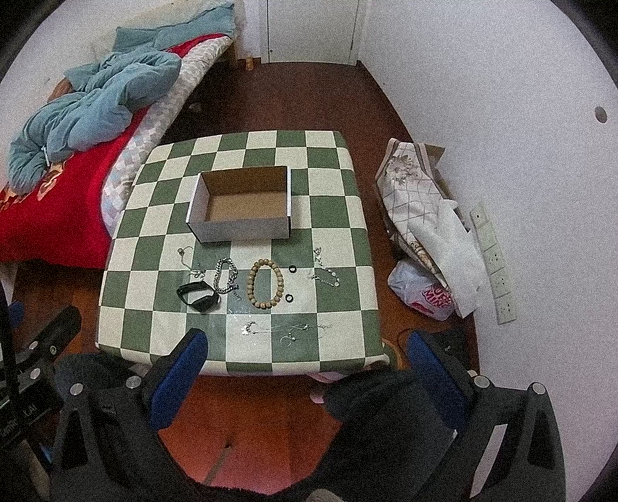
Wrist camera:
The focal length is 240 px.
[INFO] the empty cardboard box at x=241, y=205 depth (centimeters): 47.3
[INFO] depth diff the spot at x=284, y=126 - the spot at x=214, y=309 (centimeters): 88.9
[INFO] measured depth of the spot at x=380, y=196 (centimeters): 89.2
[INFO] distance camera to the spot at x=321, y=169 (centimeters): 52.6
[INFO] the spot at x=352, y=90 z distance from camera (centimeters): 153.5
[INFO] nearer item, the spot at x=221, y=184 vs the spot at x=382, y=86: spot at x=221, y=184
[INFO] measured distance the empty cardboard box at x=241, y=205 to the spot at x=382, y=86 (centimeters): 173.8
